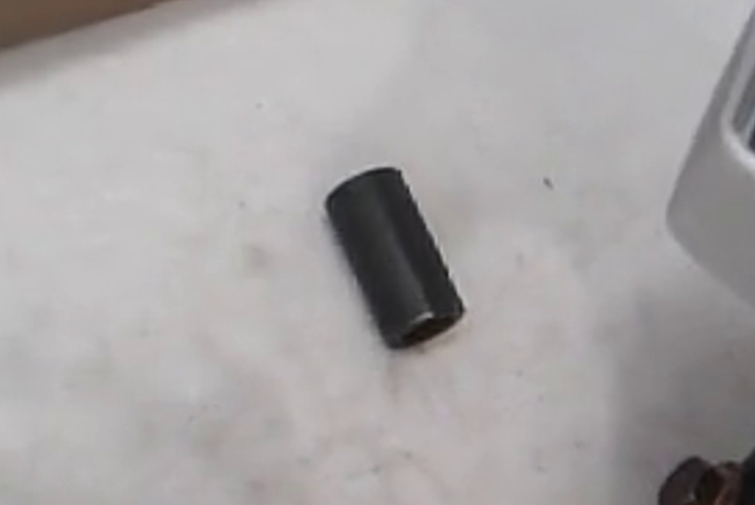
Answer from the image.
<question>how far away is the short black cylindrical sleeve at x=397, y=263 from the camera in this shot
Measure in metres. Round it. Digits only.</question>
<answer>0.28</answer>
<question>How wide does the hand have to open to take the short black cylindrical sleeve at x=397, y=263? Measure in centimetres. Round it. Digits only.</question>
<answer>2</answer>
